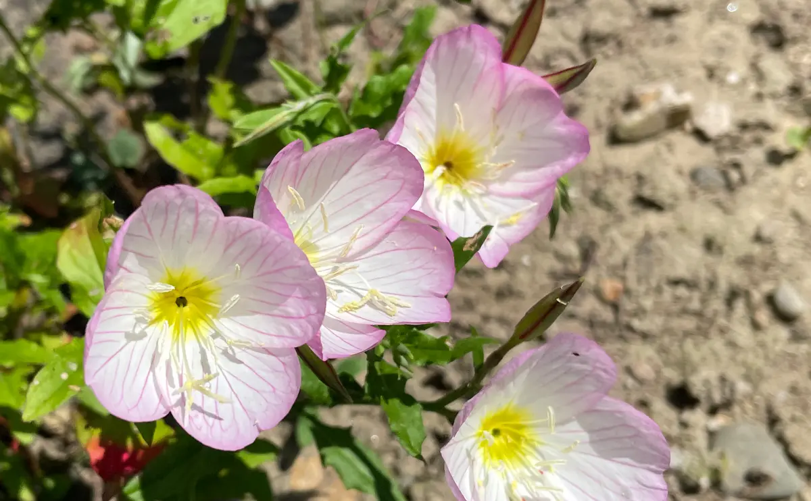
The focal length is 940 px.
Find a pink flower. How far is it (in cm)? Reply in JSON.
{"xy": [201, 319], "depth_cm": 19.9}
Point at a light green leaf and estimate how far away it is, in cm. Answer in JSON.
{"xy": [84, 260], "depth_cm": 21.8}
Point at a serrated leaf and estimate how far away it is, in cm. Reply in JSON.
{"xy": [349, 459], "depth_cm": 23.0}
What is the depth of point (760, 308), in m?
0.295
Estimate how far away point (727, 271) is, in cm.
30.1
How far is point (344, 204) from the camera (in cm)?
19.8
